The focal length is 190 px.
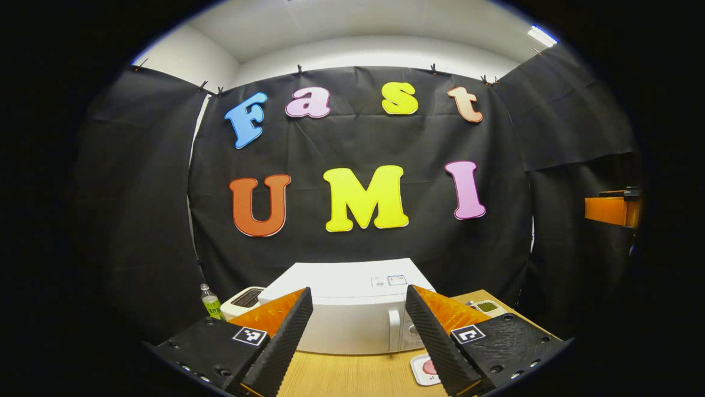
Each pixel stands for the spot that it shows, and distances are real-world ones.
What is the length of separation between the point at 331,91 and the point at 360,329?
42.10 inches

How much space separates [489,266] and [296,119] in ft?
3.960

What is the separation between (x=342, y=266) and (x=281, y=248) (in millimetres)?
333

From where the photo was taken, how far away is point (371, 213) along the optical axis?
2.546 ft

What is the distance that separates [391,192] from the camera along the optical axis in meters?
0.782

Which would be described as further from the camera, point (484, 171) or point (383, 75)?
point (383, 75)

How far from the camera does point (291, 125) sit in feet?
2.646

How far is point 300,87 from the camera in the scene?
0.826m

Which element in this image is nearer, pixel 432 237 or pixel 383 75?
pixel 432 237

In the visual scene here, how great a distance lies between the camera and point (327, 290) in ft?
1.211

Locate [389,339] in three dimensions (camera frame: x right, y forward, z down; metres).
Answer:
(0.080, 0.313, 0.362)

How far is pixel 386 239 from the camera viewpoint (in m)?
0.765

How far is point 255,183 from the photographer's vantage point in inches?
29.68

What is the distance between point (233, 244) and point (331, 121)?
759 mm

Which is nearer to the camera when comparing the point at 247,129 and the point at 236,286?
the point at 236,286

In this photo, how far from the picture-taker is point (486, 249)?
687mm

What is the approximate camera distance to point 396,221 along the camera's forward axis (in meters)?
0.770

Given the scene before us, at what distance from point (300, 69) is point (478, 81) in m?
1.137

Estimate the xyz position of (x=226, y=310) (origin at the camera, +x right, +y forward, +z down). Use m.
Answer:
(-0.343, 0.340, 0.327)

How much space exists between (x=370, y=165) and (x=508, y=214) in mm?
703

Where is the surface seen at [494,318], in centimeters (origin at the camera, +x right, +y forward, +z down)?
(7.5, 6.0, 7.2)
